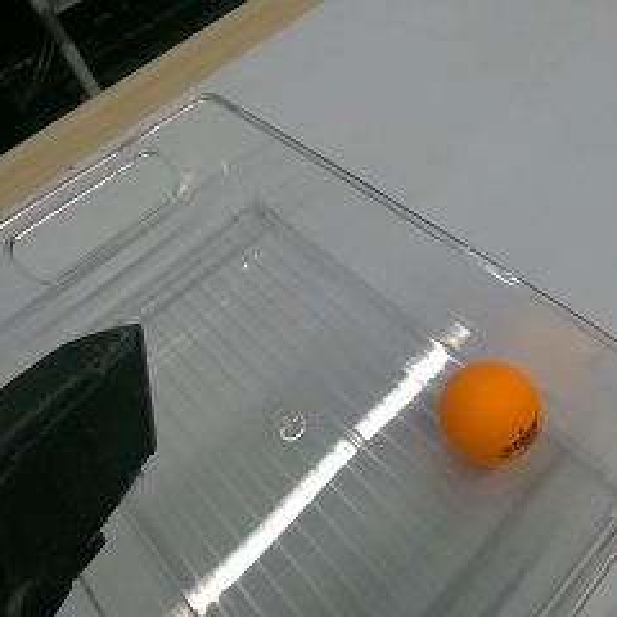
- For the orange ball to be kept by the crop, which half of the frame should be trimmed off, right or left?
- left
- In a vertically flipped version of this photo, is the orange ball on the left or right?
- right
